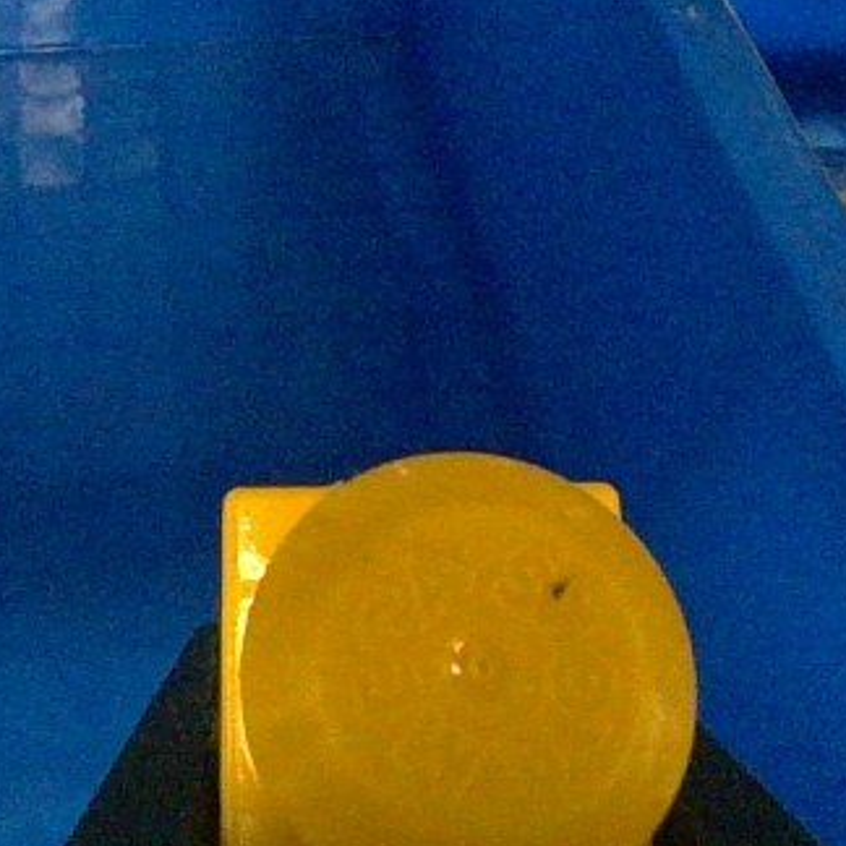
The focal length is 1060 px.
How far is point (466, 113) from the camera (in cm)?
42.1
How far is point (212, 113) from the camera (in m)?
0.48
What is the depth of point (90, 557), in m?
0.35
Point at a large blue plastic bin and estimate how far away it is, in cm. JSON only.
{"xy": [257, 131], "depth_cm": 47.3}
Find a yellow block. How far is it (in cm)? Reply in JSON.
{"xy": [460, 706], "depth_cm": 6.3}
